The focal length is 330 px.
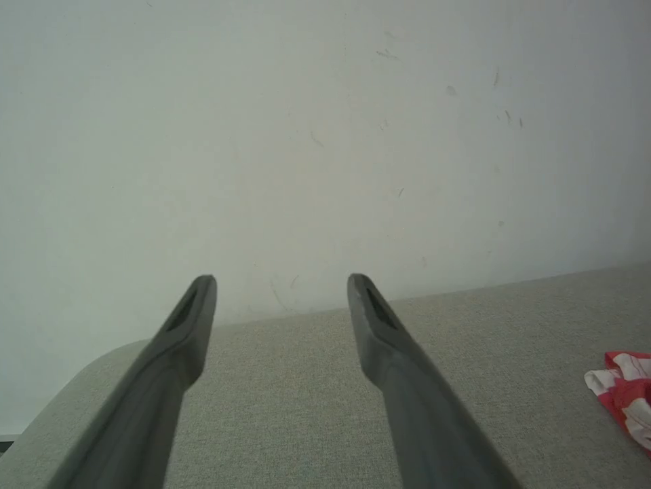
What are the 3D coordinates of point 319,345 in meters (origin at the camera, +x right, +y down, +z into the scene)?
(-0.007, 0.114, 0.382)

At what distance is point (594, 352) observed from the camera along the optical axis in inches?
11.36

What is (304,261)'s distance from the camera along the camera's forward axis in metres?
0.514

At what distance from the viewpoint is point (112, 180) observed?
45.3 centimetres

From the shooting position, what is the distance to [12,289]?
517mm

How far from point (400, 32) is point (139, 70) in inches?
13.09

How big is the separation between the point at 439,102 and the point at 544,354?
31.6 cm

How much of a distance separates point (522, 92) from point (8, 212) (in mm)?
767

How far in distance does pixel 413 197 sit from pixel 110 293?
1.663 feet

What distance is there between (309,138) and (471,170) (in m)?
0.231

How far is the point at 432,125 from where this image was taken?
45.4 centimetres

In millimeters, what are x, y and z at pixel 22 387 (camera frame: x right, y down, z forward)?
(-599, 285, 597)

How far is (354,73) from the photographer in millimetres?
420

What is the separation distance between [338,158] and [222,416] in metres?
0.337

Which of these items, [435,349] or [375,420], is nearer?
[375,420]

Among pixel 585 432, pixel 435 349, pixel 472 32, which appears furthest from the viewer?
pixel 472 32

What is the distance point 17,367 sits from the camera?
57.8 centimetres

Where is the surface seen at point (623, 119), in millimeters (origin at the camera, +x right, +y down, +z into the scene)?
(412, -173, 475)

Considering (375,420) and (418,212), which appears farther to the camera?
(418,212)

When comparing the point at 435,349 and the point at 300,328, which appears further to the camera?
the point at 300,328

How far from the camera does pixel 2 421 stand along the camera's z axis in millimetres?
629

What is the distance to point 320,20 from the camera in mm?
393

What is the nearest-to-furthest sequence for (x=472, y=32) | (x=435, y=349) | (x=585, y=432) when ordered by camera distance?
(x=585, y=432) < (x=435, y=349) < (x=472, y=32)
